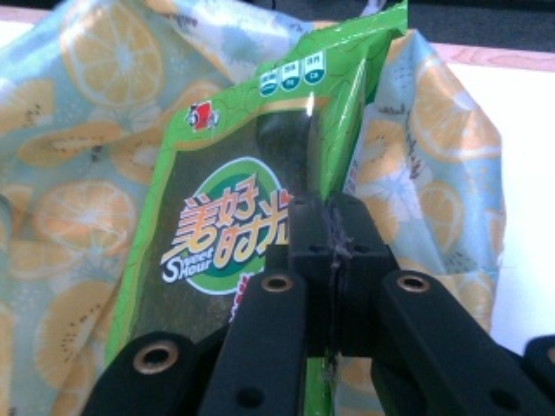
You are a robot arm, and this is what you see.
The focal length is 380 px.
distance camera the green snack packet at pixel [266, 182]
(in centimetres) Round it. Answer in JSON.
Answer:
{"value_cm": 13}
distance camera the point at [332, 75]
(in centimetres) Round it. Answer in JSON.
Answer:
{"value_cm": 12}
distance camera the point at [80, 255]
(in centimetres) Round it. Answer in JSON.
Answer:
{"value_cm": 19}
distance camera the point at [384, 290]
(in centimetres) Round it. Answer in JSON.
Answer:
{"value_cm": 7}
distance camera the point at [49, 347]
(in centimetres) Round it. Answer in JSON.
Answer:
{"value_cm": 16}
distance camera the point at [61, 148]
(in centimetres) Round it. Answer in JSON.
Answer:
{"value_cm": 19}
